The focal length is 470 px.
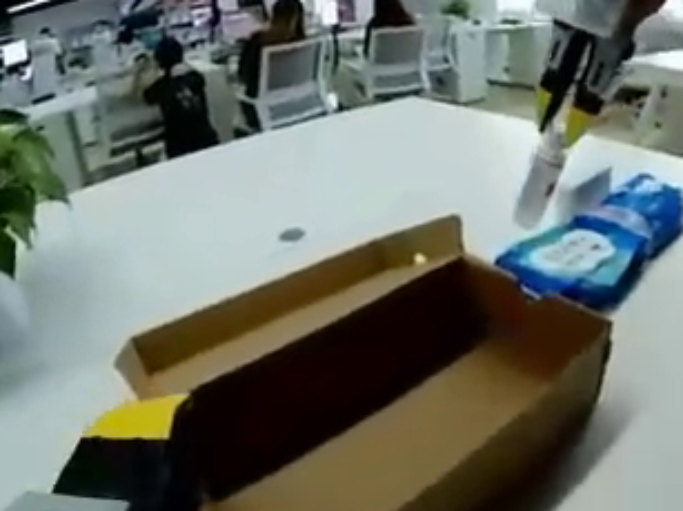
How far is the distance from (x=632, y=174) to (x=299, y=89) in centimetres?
238.2

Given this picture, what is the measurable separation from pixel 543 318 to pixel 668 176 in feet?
1.823

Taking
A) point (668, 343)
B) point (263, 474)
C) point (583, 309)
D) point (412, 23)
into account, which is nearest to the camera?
point (583, 309)

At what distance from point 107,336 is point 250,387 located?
0.291 metres

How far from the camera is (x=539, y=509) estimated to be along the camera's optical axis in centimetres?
27.0

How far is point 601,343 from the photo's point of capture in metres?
0.283

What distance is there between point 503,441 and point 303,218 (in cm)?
52.6

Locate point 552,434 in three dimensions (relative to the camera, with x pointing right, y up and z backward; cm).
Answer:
(13.7, -12.8, -28.5)

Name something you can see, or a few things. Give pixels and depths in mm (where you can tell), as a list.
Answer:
- white table (179, 256): 667 mm
- clear plastic bottle (535, 183)
- blue wipes pack (590, 249): 464 mm
- open cardboard shoe box (379, 412): 376 mm

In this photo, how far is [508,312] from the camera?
1.240 feet

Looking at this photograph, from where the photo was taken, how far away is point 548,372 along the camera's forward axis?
1.185 ft

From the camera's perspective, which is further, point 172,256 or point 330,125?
point 330,125

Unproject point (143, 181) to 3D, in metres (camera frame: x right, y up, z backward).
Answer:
(-0.460, 0.152, -1.001)

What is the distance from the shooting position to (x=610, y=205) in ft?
1.715

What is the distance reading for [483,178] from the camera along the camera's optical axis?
0.764 metres

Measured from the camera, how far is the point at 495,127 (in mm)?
1018

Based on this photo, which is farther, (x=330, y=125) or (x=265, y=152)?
(x=330, y=125)

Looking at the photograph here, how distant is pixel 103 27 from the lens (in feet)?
17.600
